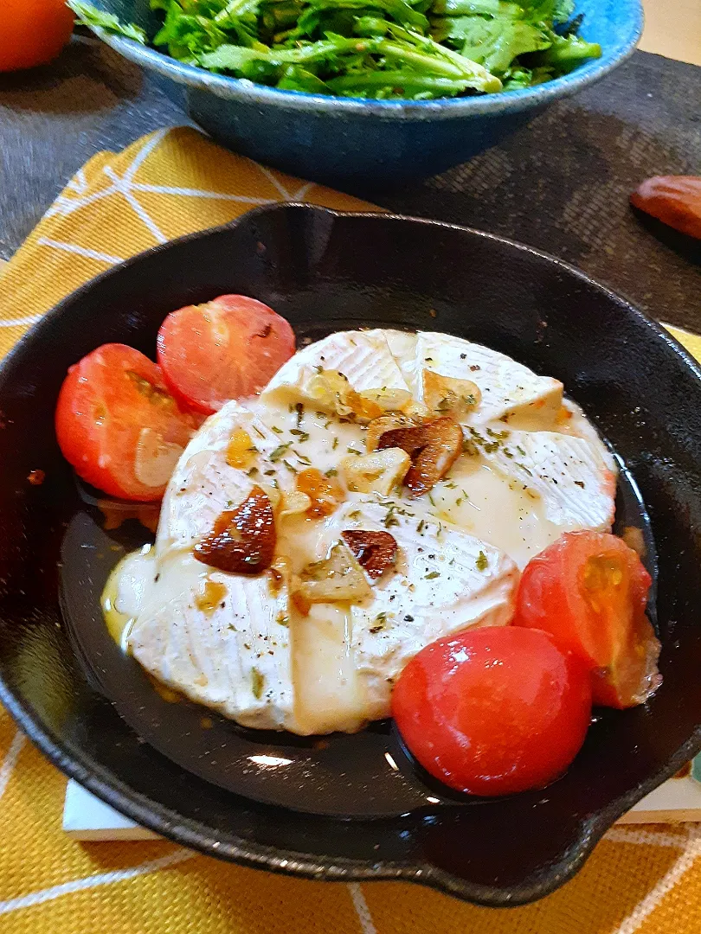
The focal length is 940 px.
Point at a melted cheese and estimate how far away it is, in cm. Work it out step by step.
Pixel: (431, 535)
Edge pixels: (139, 658), (573, 408)
Apparent span = √((573 − 139)² + (658 − 408)²) = 501 px
Physical span ≈ 10.8 cm
Distance from the camera = focal length × physical span / apparent span = 940 × 10.8 / 501 = 20.3 cm
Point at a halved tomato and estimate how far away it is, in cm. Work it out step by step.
Pixel: (594, 611)
Edge pixels: (556, 543), (645, 700)
Apparent span = √((645 − 556)² + (700 − 543)²) = 180 px
Physical span ≈ 3.7 cm
Distance from the camera = focal length × physical span / apparent span = 940 × 3.7 / 180 = 19.3 cm
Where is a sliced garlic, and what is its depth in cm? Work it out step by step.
Pixel: (331, 581)
Edge pixels: (292, 591), (362, 572)
Apparent span = √((362 − 292)² + (591 − 572)²) = 73 px
Physical span ≈ 1.5 cm
Distance from the camera = focal length × physical span / apparent span = 940 × 1.5 / 73 = 19.3 cm
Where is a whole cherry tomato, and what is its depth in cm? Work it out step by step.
Pixel: (494, 710)
Edge pixels: (392, 710), (590, 708)
Apparent span = √((590 − 392)² + (710 − 708)²) = 198 px
Physical span ≈ 3.7 cm
Distance from the camera = focal length × physical span / apparent span = 940 × 3.7 / 198 = 17.6 cm
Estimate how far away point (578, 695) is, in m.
0.18
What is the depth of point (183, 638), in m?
0.19
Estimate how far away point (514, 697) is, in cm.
17.3
